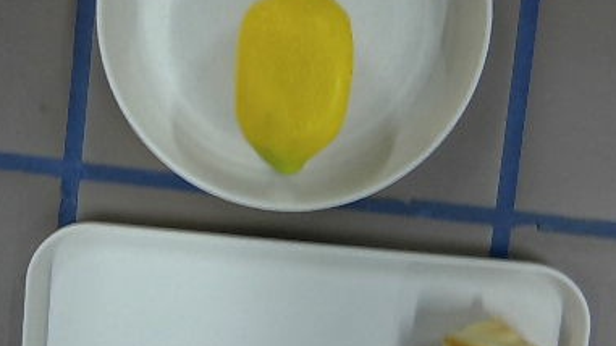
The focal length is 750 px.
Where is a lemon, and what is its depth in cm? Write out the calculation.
Location: (296, 31)
Edge pixels: (236, 75), (351, 75)
Size in pixels = 351 - 236 = 115 px
Actual size ≈ 5.4 cm
Distance from the camera = focal length · actual size / size in pixels = 750 · 5.4 / 115 = 35.2 cm
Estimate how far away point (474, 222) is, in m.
0.410
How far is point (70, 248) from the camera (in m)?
0.412
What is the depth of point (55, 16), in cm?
40.5
